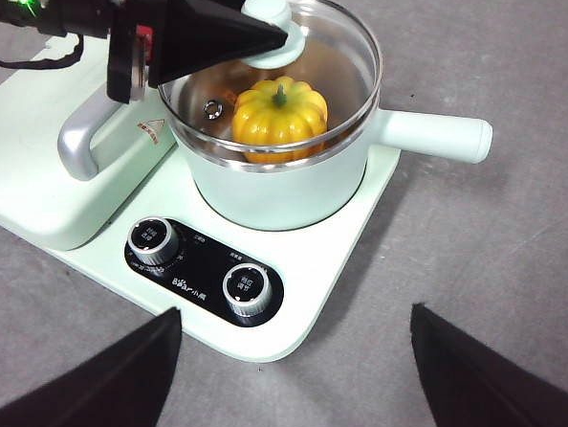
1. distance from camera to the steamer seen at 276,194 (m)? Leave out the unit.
0.302
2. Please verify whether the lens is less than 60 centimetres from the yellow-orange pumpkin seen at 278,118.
Yep
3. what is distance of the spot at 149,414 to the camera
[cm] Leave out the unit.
10.2
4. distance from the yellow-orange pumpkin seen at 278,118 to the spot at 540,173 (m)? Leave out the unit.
0.272
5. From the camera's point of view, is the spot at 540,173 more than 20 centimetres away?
Yep
